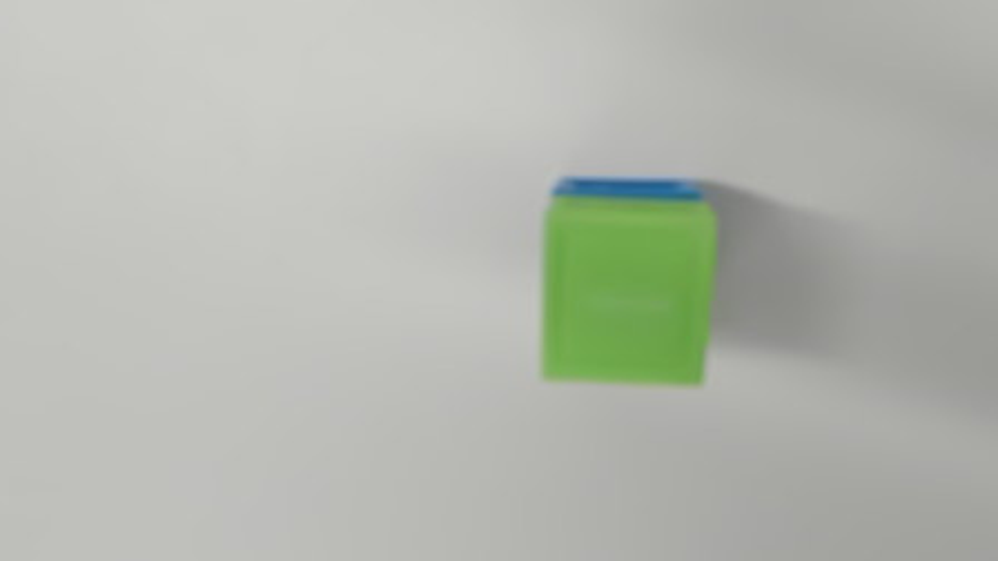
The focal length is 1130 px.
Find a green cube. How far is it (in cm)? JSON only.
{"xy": [627, 241], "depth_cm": 35.4}
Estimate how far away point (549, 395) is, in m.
0.477
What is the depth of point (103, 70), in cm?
44.1
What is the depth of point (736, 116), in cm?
44.5
